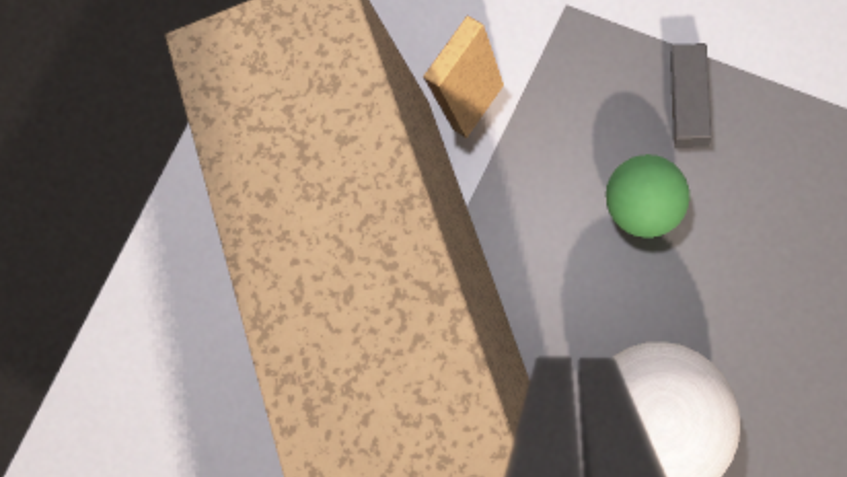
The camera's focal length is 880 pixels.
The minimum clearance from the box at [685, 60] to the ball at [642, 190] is 1.4 centimeters.
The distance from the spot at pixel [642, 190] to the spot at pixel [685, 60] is 8.0 centimeters.
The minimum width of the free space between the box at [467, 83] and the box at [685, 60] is 8.7 centimeters.
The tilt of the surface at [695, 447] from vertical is 60 deg.
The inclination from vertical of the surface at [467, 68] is 0 deg.
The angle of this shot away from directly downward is 17 deg.
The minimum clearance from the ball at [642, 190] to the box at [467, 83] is 7.8 centimeters.
